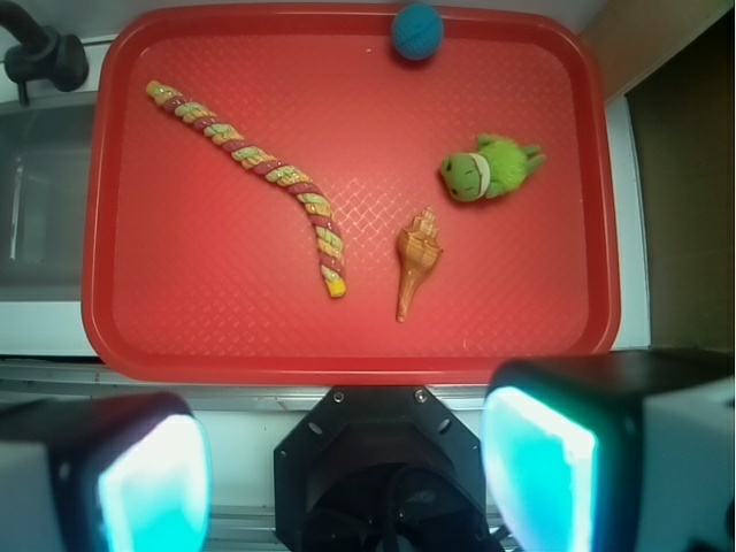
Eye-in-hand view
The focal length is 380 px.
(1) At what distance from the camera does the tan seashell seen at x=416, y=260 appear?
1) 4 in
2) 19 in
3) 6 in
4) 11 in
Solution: 4
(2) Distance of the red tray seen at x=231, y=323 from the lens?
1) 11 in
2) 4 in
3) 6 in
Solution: 1
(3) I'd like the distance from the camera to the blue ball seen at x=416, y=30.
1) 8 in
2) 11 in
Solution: 2
